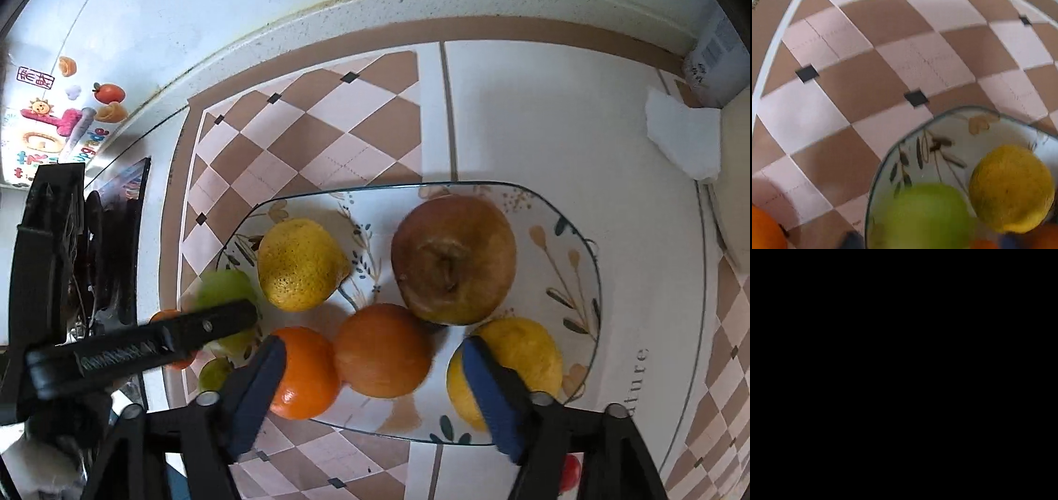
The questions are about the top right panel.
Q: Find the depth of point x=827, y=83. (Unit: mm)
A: approximately 153mm
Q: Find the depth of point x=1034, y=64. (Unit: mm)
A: approximately 185mm
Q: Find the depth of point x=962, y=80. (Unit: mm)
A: approximately 170mm
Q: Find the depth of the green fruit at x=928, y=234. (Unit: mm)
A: approximately 99mm
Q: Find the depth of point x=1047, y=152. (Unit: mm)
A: approximately 158mm
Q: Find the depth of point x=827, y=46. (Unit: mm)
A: approximately 155mm
